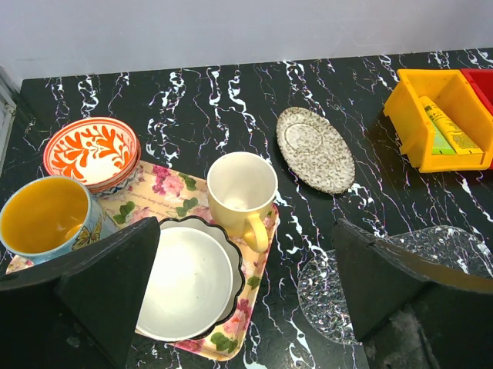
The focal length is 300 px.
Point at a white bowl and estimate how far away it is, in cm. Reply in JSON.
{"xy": [187, 295], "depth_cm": 35.3}
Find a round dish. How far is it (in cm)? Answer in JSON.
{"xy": [316, 151], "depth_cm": 49.9}
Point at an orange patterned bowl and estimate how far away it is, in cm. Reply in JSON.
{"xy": [95, 151], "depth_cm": 43.1}
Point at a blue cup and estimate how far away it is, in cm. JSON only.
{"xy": [51, 218], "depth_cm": 34.0}
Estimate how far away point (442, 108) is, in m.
0.557
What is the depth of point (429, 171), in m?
0.470
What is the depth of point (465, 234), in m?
0.446
